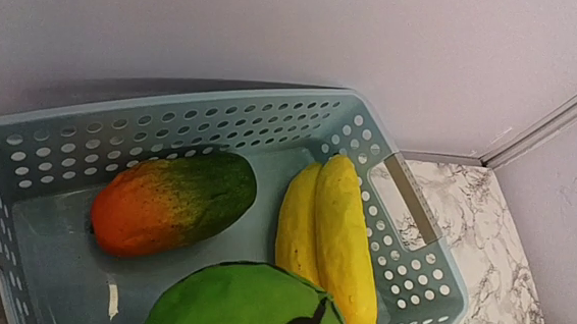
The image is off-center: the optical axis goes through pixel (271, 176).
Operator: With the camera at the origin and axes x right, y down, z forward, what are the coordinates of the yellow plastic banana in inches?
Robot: [1.6, 1.6, 8.9]
